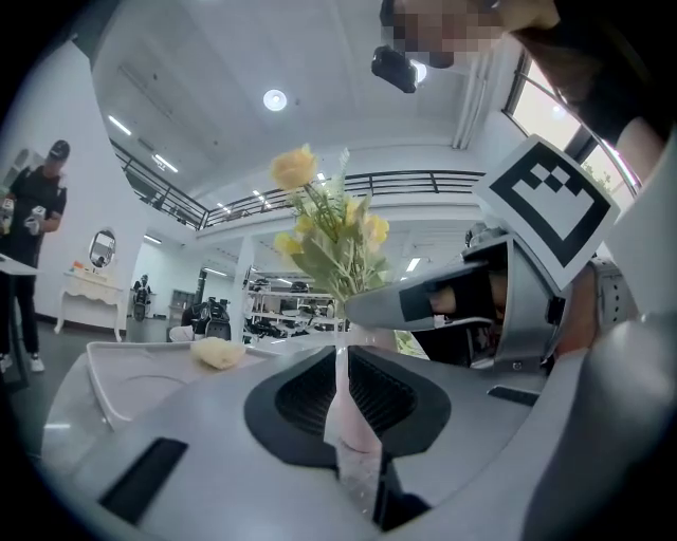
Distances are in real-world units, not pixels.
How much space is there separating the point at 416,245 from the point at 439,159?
2.371 metres

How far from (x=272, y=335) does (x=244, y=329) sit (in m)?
0.756

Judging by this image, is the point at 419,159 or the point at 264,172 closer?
the point at 419,159

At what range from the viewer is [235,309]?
2.711m

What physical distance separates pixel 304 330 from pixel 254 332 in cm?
96.1

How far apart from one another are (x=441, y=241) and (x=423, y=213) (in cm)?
134.6

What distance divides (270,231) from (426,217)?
2890 millimetres

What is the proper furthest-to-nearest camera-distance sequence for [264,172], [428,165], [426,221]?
[264,172], [428,165], [426,221]

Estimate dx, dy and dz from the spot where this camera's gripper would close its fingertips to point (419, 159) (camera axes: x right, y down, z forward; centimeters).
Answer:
(203.0, -288.3, 324.2)

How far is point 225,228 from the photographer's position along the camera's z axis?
3336 mm

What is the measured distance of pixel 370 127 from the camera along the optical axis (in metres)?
3.420

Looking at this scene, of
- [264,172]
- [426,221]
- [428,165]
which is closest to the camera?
[426,221]

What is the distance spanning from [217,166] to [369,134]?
17.415ft

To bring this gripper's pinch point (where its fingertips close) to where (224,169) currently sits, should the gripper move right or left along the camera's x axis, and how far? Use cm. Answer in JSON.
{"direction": "left", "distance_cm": 419.1}

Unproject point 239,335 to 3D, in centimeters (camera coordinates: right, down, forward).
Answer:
(-188.7, 125.3, 260.6)

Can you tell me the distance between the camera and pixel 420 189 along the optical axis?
273.5cm

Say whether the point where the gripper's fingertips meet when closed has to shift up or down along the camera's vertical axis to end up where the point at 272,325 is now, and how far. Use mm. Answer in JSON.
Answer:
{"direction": "down", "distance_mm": 978}

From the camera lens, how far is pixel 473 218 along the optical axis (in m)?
2.119

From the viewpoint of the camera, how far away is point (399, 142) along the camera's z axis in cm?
333.3

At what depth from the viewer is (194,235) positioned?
145.25 inches

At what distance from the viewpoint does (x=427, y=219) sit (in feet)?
7.627

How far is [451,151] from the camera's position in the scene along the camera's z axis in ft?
9.795

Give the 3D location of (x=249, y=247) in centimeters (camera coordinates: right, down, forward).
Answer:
(-190.6, -45.8, 309.2)

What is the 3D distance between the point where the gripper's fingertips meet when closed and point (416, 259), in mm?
4269

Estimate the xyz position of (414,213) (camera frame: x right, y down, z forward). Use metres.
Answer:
(1.218, -0.909, 2.396)

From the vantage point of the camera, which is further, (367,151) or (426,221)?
(367,151)

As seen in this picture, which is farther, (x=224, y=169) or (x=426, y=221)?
(x=224, y=169)
